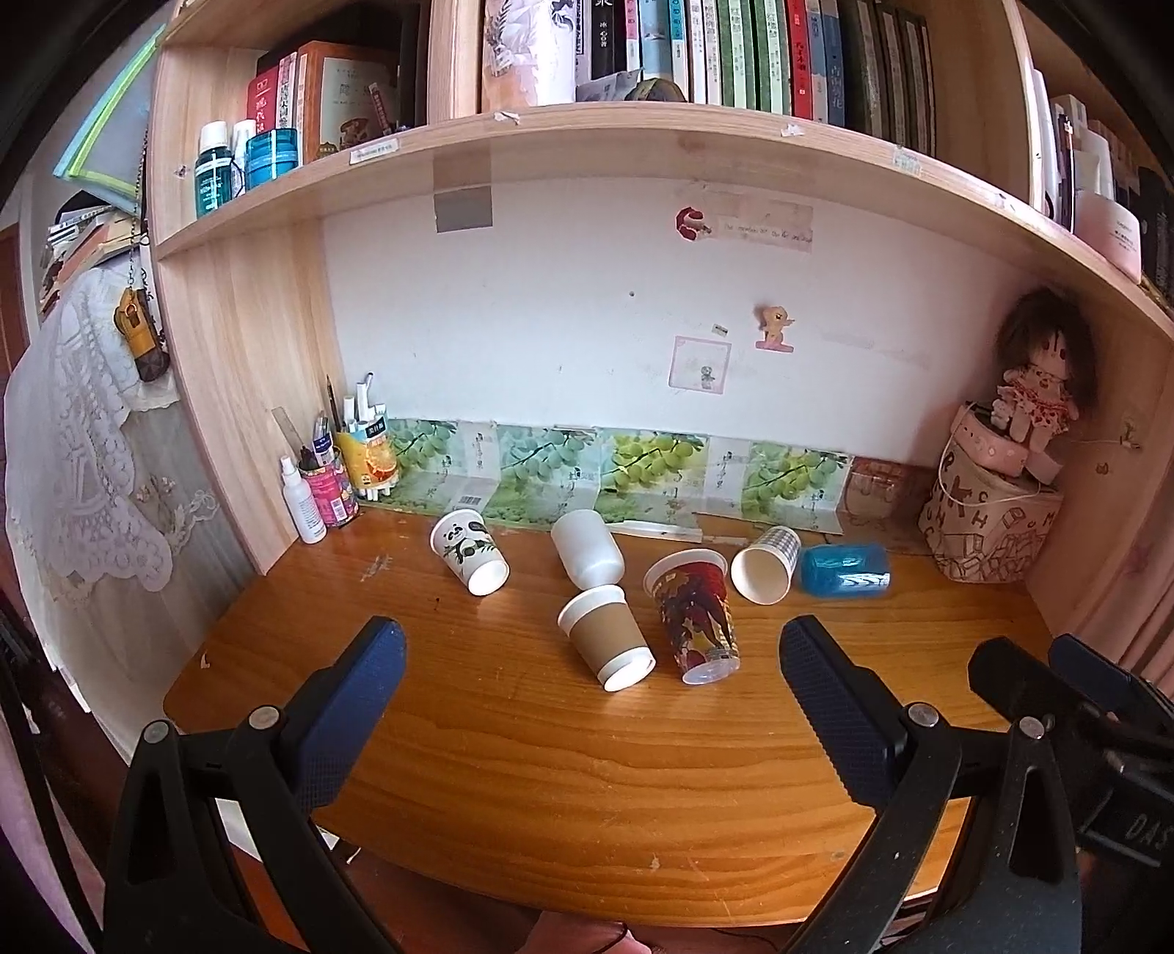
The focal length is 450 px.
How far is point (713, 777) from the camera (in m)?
0.316
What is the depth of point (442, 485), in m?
0.690
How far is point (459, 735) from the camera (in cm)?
35.2
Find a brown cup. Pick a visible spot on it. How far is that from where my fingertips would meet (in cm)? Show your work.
Where the fingertips would meet: at (587, 608), depth ≈ 13.1 cm
Brown cup: at (596, 621), depth ≈ 39.7 cm
Ahead = object depth − fingertip depth = 39.7 − 13.1 = 26.6 cm
Right of the fingertips ≈ 0.8 cm
Down from the fingertips ≈ 8.3 cm
Total distance = √(ahead² + right² + down²) = √(26.6² + 0.8² + 8.3²) = 27.9 cm
